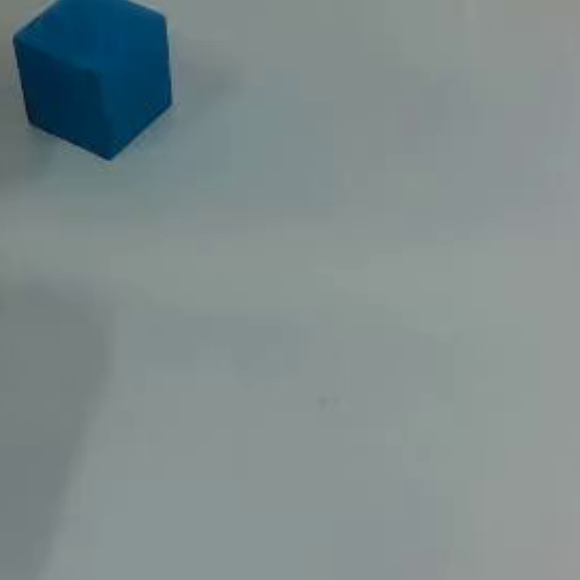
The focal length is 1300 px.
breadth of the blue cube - 7.7 cm.
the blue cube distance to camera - 55.7 cm.
